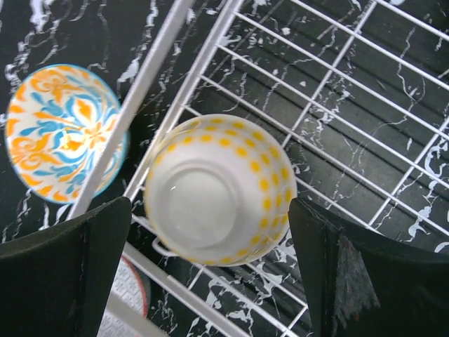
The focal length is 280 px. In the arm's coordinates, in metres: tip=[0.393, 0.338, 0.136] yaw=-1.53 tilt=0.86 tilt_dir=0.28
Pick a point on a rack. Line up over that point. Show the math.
Rack: pixel (229, 13)
Going straight down, the gripper lands at: (220, 196)
Gap right in the picture ≈ -0.004 m
Gap up in the picture ≈ 0.131 m
Picture right, in the arm's axes = (cos(yaw), sin(yaw)) = (cos(-1.53), sin(-1.53)) = (0.041, -0.999)
Picture up, in the arm's axes = (-sin(yaw), cos(yaw)) = (0.999, 0.041)
Move = gap right × picture right + gap up × picture up = -0.004 × (0.041, -0.999) + 0.131 × (0.999, 0.041) = (0.131, 0.009) m
New position = tip + move = (0.393, 0.338) + (0.131, 0.009) = (0.524, 0.347) m
Length of the move = √(0.131² + 0.009²) = 0.131 m
Lined up before moving (within 0.02 m)? 0.131 ≥ 0.02, so no
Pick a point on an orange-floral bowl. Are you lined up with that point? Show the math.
Orange-floral bowl: pixel (63, 110)
Going straight down, the gripper lands at: (220, 196)
Gap right in the picture ≈ -0.181 m
Gap up in the picture ≈ 0.070 m
Picture right, in the arm's axes = (cos(yaw), sin(yaw)) = (cos(-1.53), sin(-1.53)) = (0.041, -0.999)
Picture up, in the arm's axes = (-sin(yaw), cos(yaw)) = (0.999, 0.041)
Move = gap right × picture right + gap up × picture up = -0.181 × (0.041, -0.999) + 0.070 × (0.999, 0.041) = (0.063, 0.184) m
New position = tip + move = (0.393, 0.338) + (0.063, 0.184) = (0.456, 0.522) m
Length of the move = √(0.063² + 0.184²) = 0.194 m
Lined up (within 0.02 m)? 0.194 ≥ 0.02, so no
